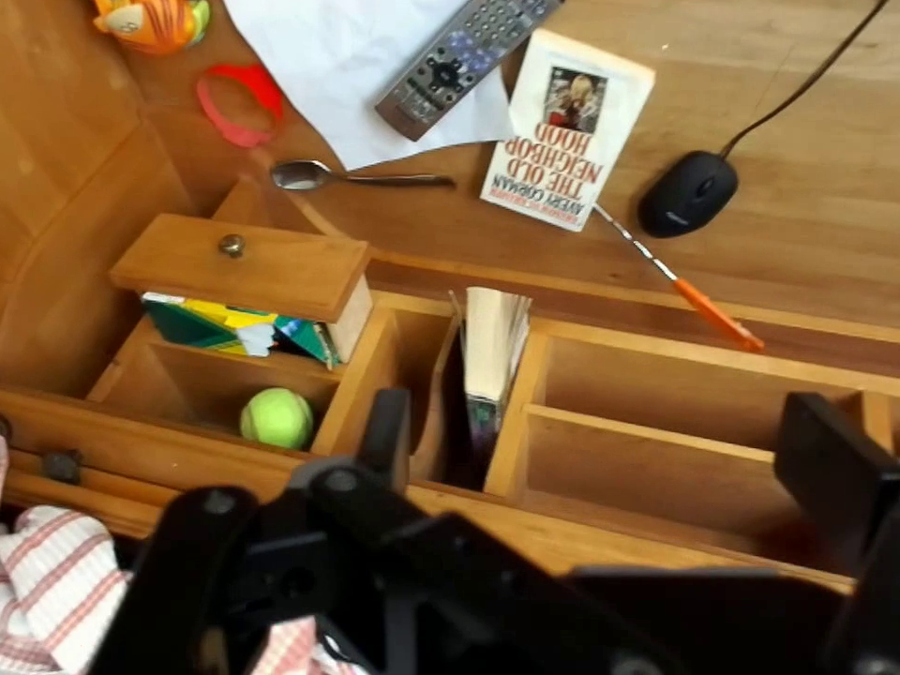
Not the length, the width: how wide is the book @ (582, 90)?
Answer: It measures about 0.102 metres.
